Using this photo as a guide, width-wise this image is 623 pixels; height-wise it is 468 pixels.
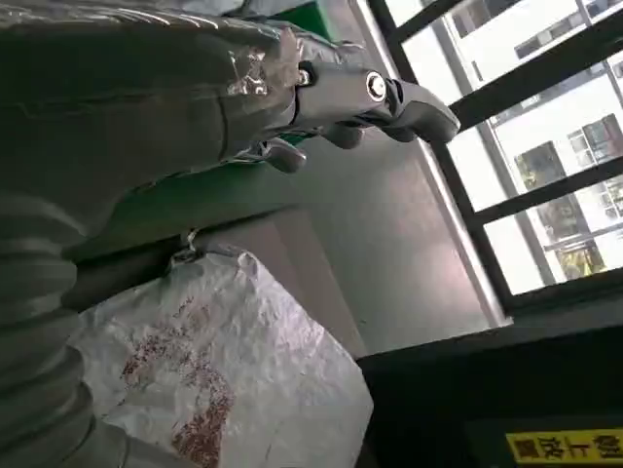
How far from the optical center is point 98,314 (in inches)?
8.82

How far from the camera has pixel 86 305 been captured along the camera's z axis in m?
0.225

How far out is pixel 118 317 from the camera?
22.9 centimetres

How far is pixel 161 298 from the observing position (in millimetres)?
248

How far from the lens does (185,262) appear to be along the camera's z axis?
26.9cm
